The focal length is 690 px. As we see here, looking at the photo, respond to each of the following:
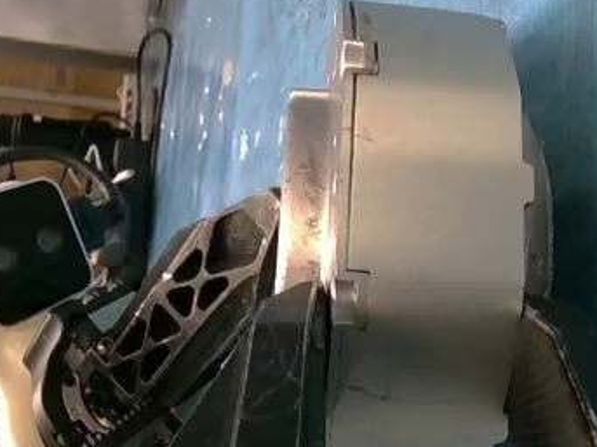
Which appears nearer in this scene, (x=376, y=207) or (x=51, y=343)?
(x=376, y=207)

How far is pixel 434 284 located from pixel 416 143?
19mm

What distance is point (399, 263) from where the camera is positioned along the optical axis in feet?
0.287

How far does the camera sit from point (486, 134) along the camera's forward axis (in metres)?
0.092

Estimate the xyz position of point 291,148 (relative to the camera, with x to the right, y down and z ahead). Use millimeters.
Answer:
(-1, -11, 109)

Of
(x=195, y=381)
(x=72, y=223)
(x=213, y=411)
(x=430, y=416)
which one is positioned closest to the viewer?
(x=213, y=411)

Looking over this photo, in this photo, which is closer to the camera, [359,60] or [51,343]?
[359,60]

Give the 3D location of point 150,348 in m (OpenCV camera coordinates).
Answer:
(-0.038, 0.033, 0.182)

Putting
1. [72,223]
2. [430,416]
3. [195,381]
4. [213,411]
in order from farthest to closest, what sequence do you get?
[72,223]
[195,381]
[430,416]
[213,411]

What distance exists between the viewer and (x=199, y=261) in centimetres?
16.9

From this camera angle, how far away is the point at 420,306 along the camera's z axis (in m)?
0.087

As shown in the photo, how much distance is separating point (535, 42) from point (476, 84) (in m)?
0.054

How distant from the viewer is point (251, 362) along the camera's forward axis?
0.249ft

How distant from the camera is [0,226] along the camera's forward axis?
20.7cm

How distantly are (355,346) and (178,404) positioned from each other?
0.109 metres

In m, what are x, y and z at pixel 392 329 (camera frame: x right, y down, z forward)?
(0.012, 0.014, 0.087)

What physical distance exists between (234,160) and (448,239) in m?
0.367

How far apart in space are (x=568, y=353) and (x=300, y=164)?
5.0 cm

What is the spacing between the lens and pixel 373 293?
0.087 metres

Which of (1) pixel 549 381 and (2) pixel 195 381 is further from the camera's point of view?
(2) pixel 195 381

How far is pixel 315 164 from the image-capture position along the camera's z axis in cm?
10.6

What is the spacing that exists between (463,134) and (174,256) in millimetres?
100

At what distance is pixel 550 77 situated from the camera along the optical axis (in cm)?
13.5
